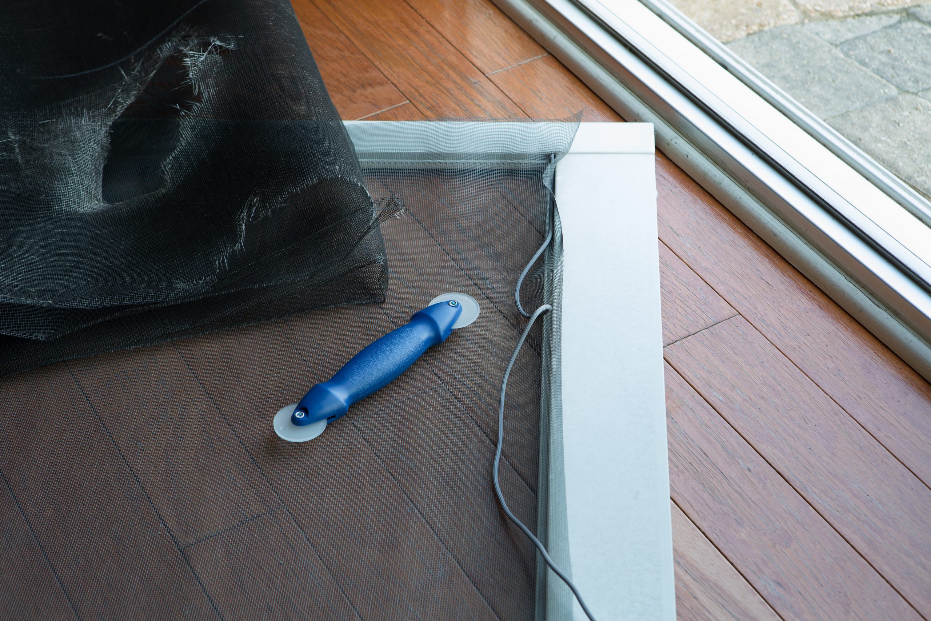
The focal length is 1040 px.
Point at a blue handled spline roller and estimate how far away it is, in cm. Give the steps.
Pixel: (374, 366)
Edge pixels: (279, 435), (471, 297)
Size in pixels = √((471 − 279)² + (435 − 297)²) = 236 px
True size ≈ 18.0 cm
Distance from the camera = focal length × true size / size in pixels = 1040 × 18.0 / 236 = 79.3 cm
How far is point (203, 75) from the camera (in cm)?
96.9
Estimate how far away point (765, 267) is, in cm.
103.9
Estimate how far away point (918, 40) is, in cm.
111.4
